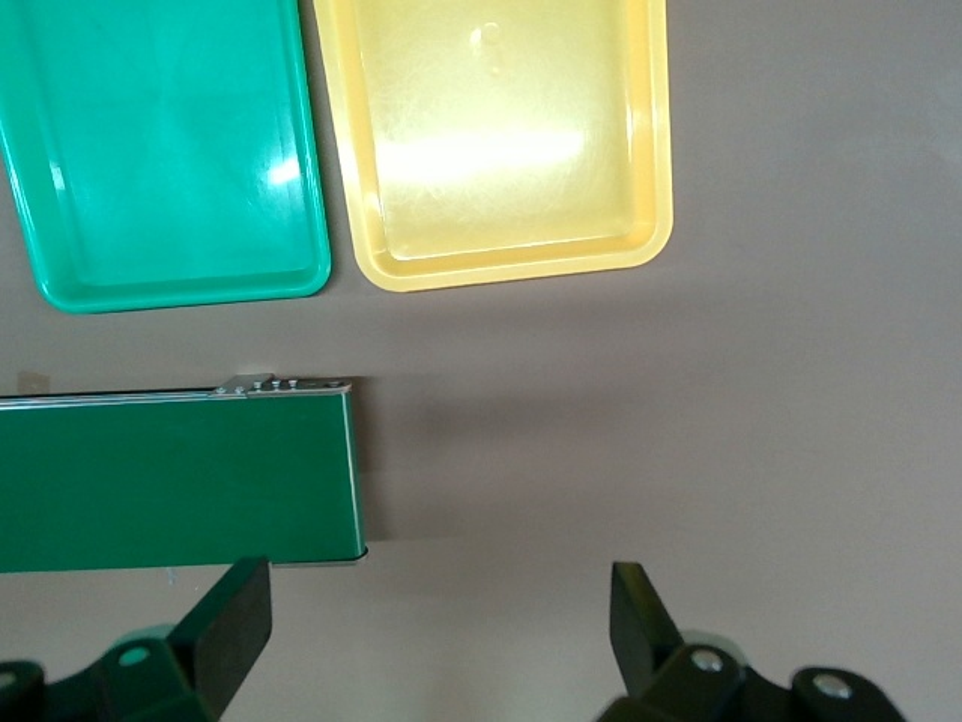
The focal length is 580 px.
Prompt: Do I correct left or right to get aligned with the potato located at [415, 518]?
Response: I can't tell, because I don't see any potato.

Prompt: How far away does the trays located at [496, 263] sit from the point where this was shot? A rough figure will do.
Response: I'd estimate 49 cm.

